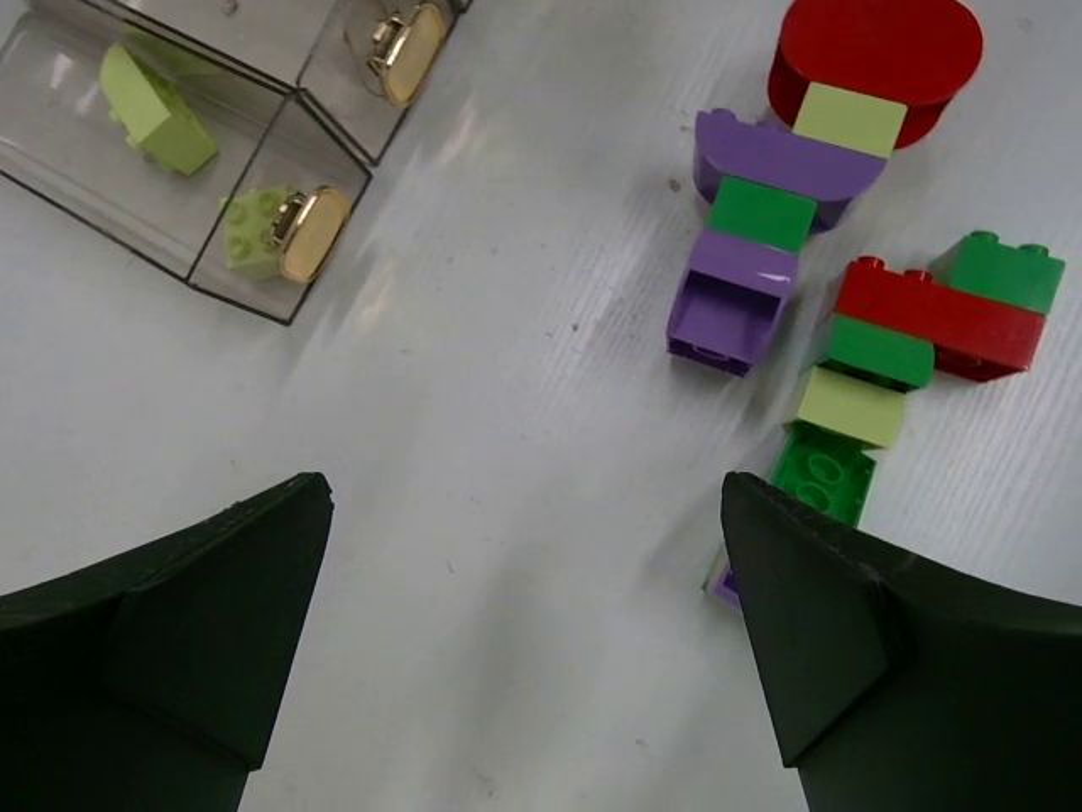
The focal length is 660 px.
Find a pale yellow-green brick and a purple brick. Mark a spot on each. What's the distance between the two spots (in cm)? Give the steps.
Pale yellow-green brick: at (839, 117), depth ≈ 21.5 cm
Purple brick: at (737, 283), depth ≈ 20.0 cm
Gap across the image ≈ 6.9 cm
Depth gap = 21.5 - 20.0 = 1.5 cm
Straight-line distance = √(gap across the image² + depth gap²) = √(6.9² + 1.5²) = 7.1 cm
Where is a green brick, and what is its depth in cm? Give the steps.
Location: (765, 215)
Edge pixels: (715, 201), (808, 227)
Apparent size = √((808 - 715)² + (227 - 201)²) = 97 px
Physical size ≈ 3.1 cm
Distance from the camera = focal length · physical size / apparent size = 660 · 3.1 / 97 = 21.1 cm
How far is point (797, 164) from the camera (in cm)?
21.5
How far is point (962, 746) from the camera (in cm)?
6.5
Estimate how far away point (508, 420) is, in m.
0.27
